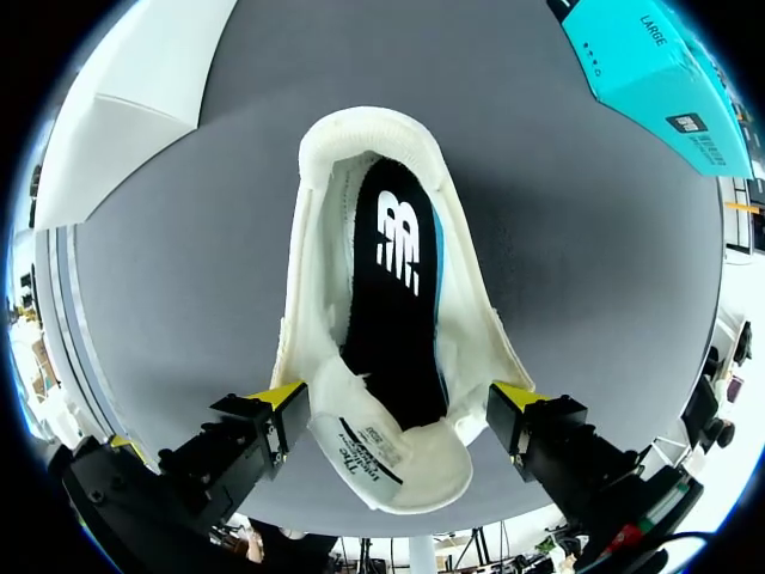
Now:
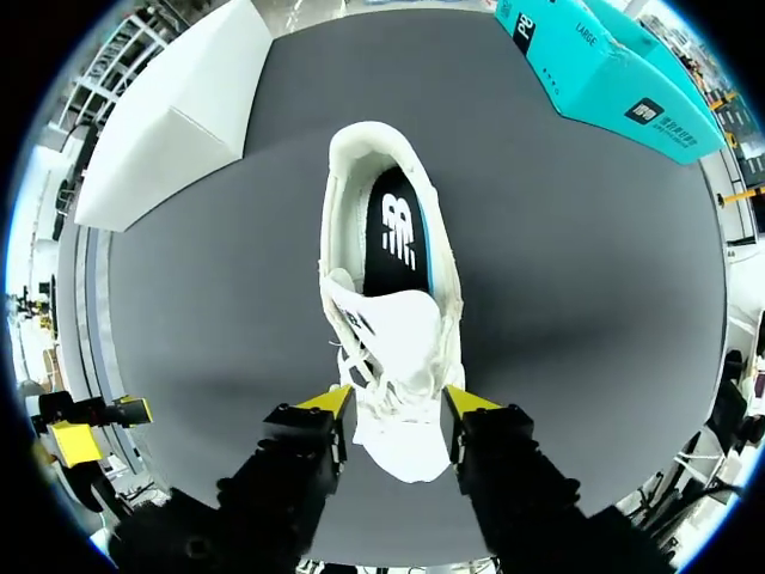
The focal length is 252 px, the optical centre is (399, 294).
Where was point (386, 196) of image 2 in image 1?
[384, 194]
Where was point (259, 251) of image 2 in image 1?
[225, 246]
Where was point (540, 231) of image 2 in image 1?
[558, 236]
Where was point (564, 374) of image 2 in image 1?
[555, 383]
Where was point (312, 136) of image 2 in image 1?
[285, 97]
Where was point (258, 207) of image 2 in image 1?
[220, 191]
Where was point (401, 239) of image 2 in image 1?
[401, 255]
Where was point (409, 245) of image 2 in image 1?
[412, 265]
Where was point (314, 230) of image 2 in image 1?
[288, 221]
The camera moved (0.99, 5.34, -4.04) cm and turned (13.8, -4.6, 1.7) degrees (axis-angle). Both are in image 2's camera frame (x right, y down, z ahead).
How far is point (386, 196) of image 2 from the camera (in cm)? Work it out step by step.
In image 1: (384, 194)
Lens distortion: small
With the camera's turn undone = (384, 194) rotated by (-13.8, 4.6, -1.7) degrees = (403, 260)
Parallax in y = 260 - 196 = 64 px
Pixels from centre = 260 - 294 = -34 px
Depth = (focal length * move down - pixels from centre * move ahead) / parallax = (252 * 5.34 - (-34) * (-4.04)) / 64 = (1345.68 - 137.36) / 64 = 1208.32 / 64 = 18.9 cm
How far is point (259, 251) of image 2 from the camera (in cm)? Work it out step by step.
In image 1: (225, 246)
Lens distortion: too large to triangulate
Depth ~ 23.7 cm
